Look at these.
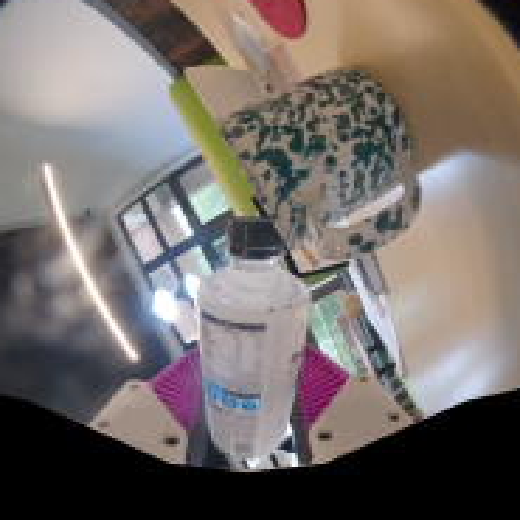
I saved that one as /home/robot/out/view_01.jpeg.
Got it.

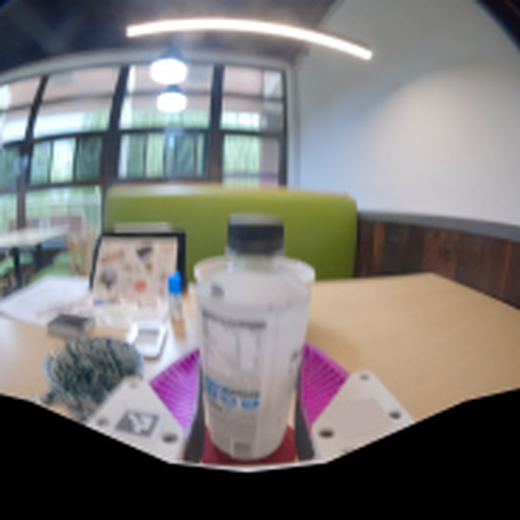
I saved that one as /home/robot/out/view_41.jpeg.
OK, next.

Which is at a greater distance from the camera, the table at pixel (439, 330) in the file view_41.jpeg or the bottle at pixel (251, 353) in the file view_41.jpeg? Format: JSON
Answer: {"value": "table"}
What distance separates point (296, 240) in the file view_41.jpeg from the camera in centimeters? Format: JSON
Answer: {"value_cm": 125}
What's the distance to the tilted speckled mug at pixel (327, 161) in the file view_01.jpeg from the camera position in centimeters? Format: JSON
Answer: {"value_cm": 9}
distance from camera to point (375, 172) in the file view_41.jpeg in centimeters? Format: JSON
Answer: {"value_cm": 153}
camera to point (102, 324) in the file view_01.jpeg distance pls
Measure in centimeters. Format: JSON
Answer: {"value_cm": 239}
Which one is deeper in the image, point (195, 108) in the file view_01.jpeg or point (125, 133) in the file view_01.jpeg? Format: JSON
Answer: {"value": "point (125, 133) in the file view_01.jpeg"}
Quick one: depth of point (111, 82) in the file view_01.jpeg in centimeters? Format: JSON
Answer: {"value_cm": 101}
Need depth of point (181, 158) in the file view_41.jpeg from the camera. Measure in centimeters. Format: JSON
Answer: {"value_cm": 281}
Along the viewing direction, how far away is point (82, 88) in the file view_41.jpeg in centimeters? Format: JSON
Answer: {"value_cm": 193}
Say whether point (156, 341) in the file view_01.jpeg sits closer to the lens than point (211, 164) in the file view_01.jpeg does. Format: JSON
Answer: {"value": false}
